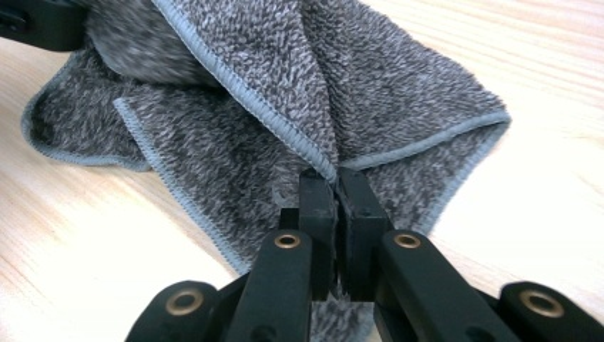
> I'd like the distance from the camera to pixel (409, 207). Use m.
0.120 metres
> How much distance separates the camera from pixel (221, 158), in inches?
5.2 inches
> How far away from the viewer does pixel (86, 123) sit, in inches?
6.6 inches
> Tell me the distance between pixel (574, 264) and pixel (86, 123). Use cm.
23.9 centimetres
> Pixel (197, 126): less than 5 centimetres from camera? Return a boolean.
false
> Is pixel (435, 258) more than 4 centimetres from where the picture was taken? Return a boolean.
true
